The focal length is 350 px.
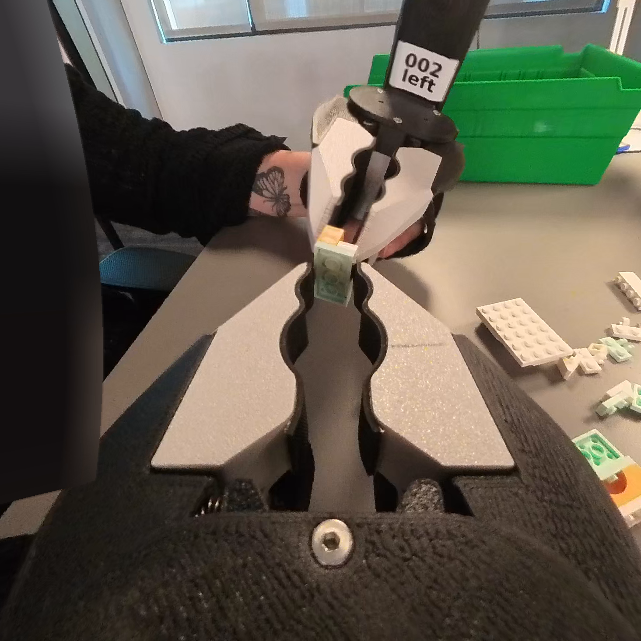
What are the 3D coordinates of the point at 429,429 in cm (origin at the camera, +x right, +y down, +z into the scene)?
(2.2, 2.1, 7.1)

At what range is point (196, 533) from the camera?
54mm

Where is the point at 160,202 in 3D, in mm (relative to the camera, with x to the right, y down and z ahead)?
(-163, -122, 362)

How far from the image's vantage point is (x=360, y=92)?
21.6 cm

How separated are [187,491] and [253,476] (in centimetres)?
1.2

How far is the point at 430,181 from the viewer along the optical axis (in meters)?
0.177

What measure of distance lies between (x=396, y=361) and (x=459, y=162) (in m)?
0.162

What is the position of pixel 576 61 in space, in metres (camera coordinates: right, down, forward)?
(0.334, -0.338, 0.423)

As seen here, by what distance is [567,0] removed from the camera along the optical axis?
197.7 centimetres

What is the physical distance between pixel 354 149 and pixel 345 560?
181 millimetres

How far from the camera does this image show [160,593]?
0.160 ft

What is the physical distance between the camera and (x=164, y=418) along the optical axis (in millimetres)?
76

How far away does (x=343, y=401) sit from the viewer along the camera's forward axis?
203 millimetres

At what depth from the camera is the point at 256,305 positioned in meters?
0.108

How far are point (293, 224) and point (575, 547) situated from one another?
340 mm

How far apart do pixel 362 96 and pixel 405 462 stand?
223mm

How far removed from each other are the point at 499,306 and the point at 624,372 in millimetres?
75

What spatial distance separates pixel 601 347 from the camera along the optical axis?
0.206m
